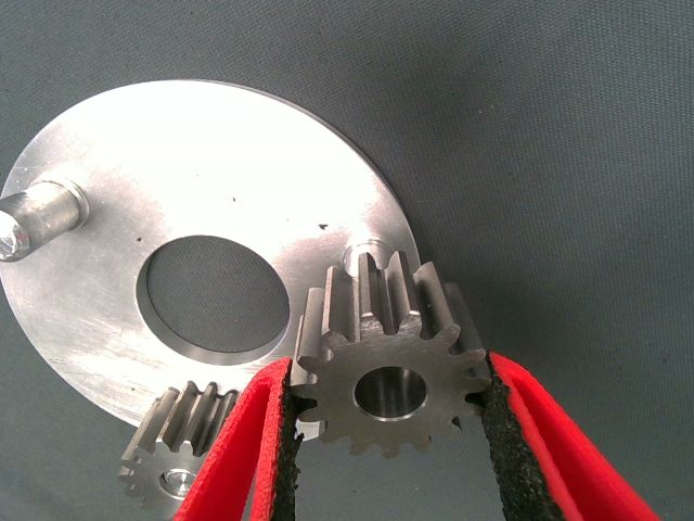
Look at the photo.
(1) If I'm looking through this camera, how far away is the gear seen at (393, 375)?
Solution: 9.3 cm
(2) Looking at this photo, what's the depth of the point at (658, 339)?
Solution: 14.8 cm
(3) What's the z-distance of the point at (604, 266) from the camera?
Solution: 13.5 cm
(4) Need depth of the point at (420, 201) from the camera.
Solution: 12.5 cm
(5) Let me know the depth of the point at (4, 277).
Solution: 13.1 cm
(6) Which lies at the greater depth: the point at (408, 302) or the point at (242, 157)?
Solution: the point at (242, 157)
